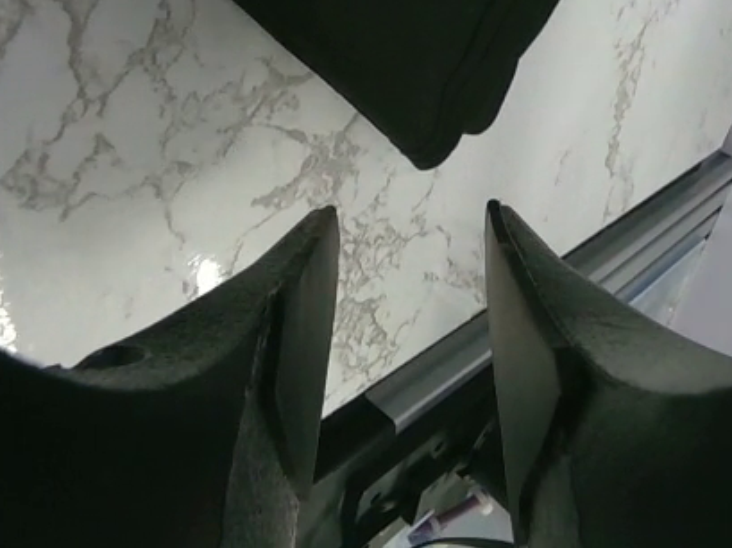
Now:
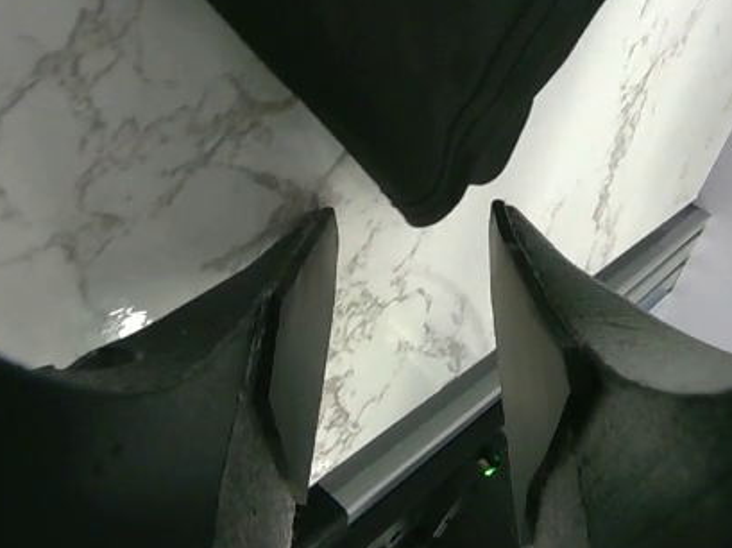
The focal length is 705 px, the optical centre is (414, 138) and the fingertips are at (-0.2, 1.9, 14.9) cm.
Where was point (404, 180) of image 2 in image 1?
[406, 133]
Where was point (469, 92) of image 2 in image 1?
[457, 57]
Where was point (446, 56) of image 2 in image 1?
[432, 32]
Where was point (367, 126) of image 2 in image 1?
[371, 92]
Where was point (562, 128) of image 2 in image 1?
[558, 84]
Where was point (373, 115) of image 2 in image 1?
[374, 83]
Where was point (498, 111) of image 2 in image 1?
[485, 73]
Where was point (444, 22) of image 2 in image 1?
[427, 6]
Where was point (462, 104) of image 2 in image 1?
[452, 68]
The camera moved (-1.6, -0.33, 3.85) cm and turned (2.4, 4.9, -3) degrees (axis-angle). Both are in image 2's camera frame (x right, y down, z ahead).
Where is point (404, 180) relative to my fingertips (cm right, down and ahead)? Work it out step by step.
Match in image 1: (406, 133)
Lens distortion: small
With the camera's turn undone = (406, 133) rotated by (-2.4, -4.9, 3) degrees = (345, 161)
Shift in x = 345 - 404 = -59 px
Pixels from centre = 345 - 414 = -69 px
Depth = (focal length * move right - pixels from centre * move ahead) / shift = (705 * (-1.6) - (-69) * 3.85) / (-59) = (-1128 - (-265.65)) / (-59) = -862.35 / (-59) = 14.6 cm
Right of the camera = (x - centre x) * depth / focal length = (404 - 414) * 14.6 / 705 = -0.2 cm
Down from the camera = (y - centre y) * depth / focal length = (180 - 138) * 14.6 / 705 = 0.9 cm
Offset = (right, down, depth) - fingertips = (-0.2, 0.9, 14.6) - (-0.2, 1.9, 14.9) = (0.0, -1.0, -0.3) cm
Is that point where the fingertips would close? maybe
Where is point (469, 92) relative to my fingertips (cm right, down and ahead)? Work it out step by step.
Match in image 1: (457, 57)
Lens distortion: small
With the camera's turn undone = (457, 57) rotated by (-2.4, -4.9, 3) degrees = (400, 88)
Shift in x = 400 - 469 = -69 px
Pixels from centre = 400 - 414 = -14 px
Depth = (focal length * move right - pixels from centre * move ahead) / shift = (705 * (-1.6) - (-14) * 3.85) / (-69) = (-1128 - (-53.9)) / (-69) = -1074.1 / (-69) = 15.6 cm
Right of the camera = (x - centre x) * depth / focal length = (469 - 414) * 15.6 / 705 = 1.2 cm
Down from the camera = (y - centre y) * depth / focal length = (92 - 138) * 15.6 / 705 = -1.0 cm
Offset = (right, down, depth) - fingertips = (1.2, -1.0, 15.6) - (-0.2, 1.9, 14.9) = (1.4, -2.9, 0.7) cm
Is that point where the fingertips would close? no
